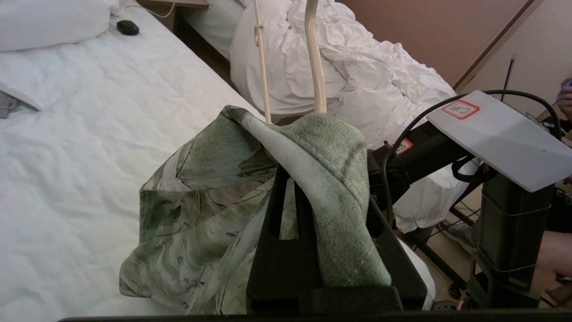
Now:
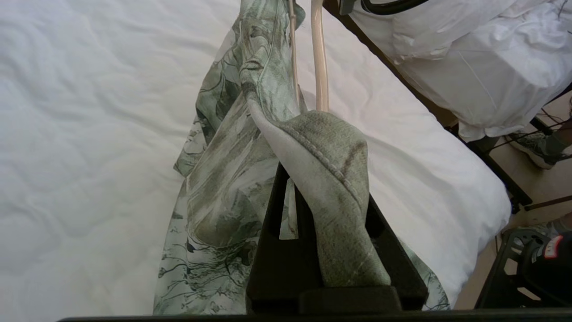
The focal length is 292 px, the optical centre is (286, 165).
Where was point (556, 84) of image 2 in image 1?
[457, 186]
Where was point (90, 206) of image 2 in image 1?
[92, 288]
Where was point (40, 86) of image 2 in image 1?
[58, 191]
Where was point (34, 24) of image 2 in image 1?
[59, 144]
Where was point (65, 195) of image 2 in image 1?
[71, 279]
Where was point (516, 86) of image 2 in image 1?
[429, 187]
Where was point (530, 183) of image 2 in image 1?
[467, 270]
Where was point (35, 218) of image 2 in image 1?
[43, 299]
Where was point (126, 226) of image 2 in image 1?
[122, 304]
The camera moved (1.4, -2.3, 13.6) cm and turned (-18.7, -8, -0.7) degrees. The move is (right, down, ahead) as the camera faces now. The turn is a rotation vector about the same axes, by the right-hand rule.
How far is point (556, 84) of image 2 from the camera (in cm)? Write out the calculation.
In image 1: (457, 186)
Lens distortion: small
Corrected for the turn = (457, 186) rotated by (18.7, 8, 0.7) degrees = (524, 89)
Disparity in x = 524 - 556 = -32 px
Pixels from centre = 524 - 286 = 238 px
Depth = (focal length * move right - pixels from centre * move ahead) / disparity = (292 * 1.4 - 238 * 13.6) / (-32) = (408.8 - 3236.8) / (-32) = -2828 / (-32) = 88.4 cm
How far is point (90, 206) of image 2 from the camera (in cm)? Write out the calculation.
In image 1: (92, 288)
Lens distortion: small
Corrected for the turn = (92, 288) rotated by (18.7, 8, 0.7) degrees = (157, 179)
Disparity in x = 157 - 90 = 67 px
Pixels from centre = 157 - 286 = -129 px
Depth = (focal length * move right - pixels from centre * move ahead) / disparity = (292 * 1.4 - (-129) * 13.6) / 67 = (408.8 - (-1754.4)) / 67 = 2163.2 / 67 = 32.3 cm
